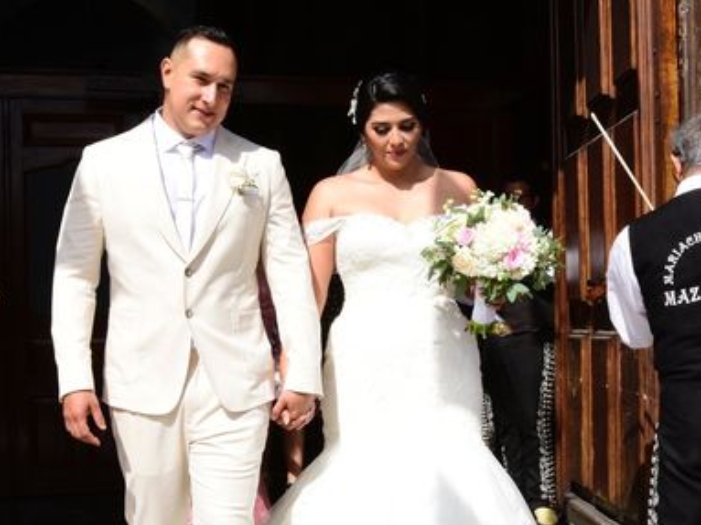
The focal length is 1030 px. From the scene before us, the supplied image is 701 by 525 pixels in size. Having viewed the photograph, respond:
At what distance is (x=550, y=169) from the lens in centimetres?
687

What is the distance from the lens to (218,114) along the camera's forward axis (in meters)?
3.39

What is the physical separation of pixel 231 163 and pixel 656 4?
222 cm

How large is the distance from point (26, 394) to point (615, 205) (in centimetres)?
463

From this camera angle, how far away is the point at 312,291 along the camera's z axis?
11.5 ft

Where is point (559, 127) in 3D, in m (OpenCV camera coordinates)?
(1.19, -0.77, 5.95)

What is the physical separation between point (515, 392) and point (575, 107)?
1.81 m

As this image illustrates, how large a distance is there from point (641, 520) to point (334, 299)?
242cm

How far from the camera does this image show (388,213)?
397 centimetres

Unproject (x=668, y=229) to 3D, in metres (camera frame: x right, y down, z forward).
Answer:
(0.96, -0.10, 3.15)

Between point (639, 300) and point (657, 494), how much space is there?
0.63 metres

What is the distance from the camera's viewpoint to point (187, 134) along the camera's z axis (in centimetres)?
342

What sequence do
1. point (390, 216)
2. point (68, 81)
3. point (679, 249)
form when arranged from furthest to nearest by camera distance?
point (68, 81), point (390, 216), point (679, 249)

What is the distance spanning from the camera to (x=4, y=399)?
295 inches

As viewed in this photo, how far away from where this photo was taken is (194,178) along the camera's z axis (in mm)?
3385

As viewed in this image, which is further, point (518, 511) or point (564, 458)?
point (564, 458)

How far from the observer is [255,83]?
26.1 feet

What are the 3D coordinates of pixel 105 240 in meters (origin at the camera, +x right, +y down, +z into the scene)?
(-0.82, -0.07, 3.41)

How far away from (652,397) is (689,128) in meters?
1.72

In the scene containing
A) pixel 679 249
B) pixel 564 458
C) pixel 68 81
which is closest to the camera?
pixel 679 249

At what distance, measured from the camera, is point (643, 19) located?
4.70m

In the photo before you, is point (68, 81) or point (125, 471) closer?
point (125, 471)

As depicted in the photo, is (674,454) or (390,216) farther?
(390,216)
